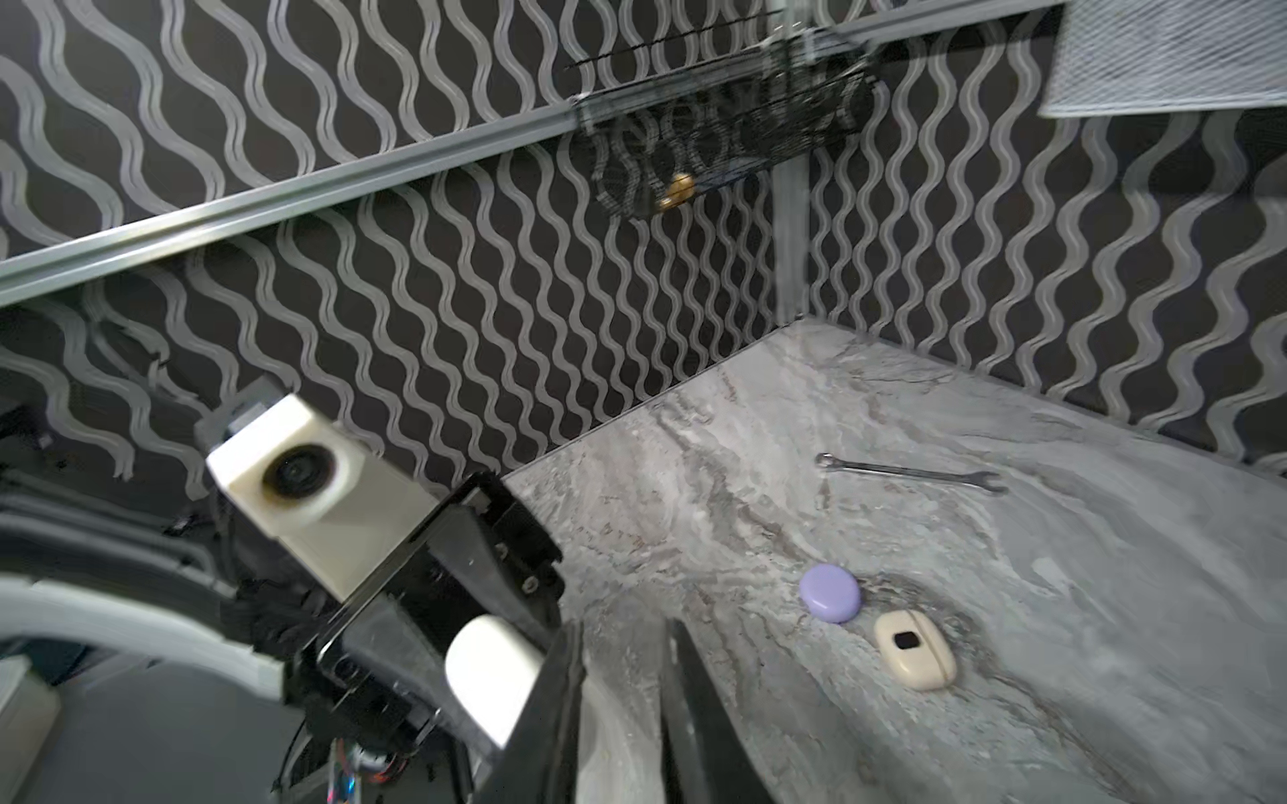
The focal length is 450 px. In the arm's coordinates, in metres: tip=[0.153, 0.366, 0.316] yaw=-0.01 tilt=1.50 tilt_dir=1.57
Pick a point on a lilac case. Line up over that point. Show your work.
Lilac case: pixel (830, 601)
Where the gripper would land: below the picture
Offset right in the picture ≈ 0.129 m
Offset up in the picture ≈ 0.187 m
Picture right, in the arm's axes = (cos(yaw), sin(yaw)) = (cos(-0.01), sin(-0.01)) = (1.000, -0.010)
Picture up, in the arm's axes = (-sin(yaw), cos(yaw)) = (0.010, 1.000)
Move = offset right · picture right + offset up · picture up = 0.129 · (1.000, -0.010) + 0.187 · (0.010, 1.000) = (0.131, 0.186) m
Goal = tip + move = (0.153, 0.366) + (0.131, 0.186) = (0.284, 0.552) m
Distance to move = √(0.131² + 0.186²) = 0.228 m
Lined up already (within 0.02 m)? 0.228 ≥ 0.02, so no
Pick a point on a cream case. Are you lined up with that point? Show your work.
Cream case: pixel (913, 648)
Where the gripper would land: below the picture
Offset right in the picture ≈ 0.172 m
Offset up in the picture ≈ 0.140 m
Picture right, in the arm's axes = (cos(yaw), sin(yaw)) = (cos(-0.01), sin(-0.01)) = (1.000, -0.010)
Picture up, in the arm's axes = (-sin(yaw), cos(yaw)) = (0.010, 1.000)
Move = offset right · picture right + offset up · picture up = 0.172 · (1.000, -0.010) + 0.140 · (0.010, 1.000) = (0.173, 0.138) m
Goal = tip + move = (0.153, 0.366) + (0.173, 0.138) = (0.326, 0.504) m
Distance to move = √(0.173² + 0.138²) = 0.221 m
Lined up (within 0.02 m)? 0.221 ≥ 0.02, so no
